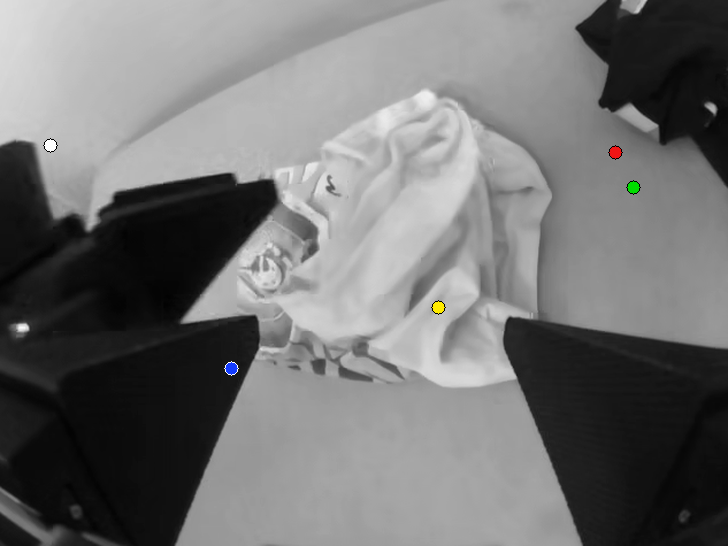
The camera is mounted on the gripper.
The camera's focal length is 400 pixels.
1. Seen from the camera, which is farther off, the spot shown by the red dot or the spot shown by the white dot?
The spot shown by the white dot.
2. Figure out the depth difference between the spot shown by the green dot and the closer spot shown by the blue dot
6.6 inches.
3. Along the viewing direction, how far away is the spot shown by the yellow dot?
12.0 inches.
